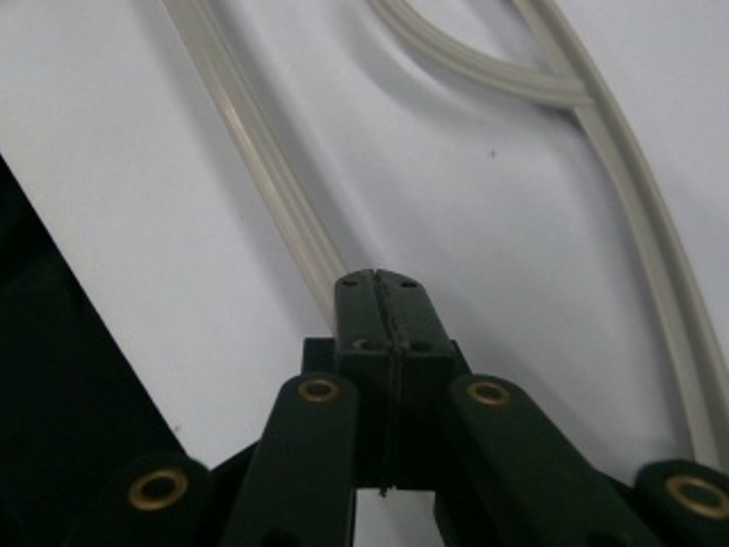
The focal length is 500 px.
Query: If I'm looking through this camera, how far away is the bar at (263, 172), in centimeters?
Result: ~15.0 cm.
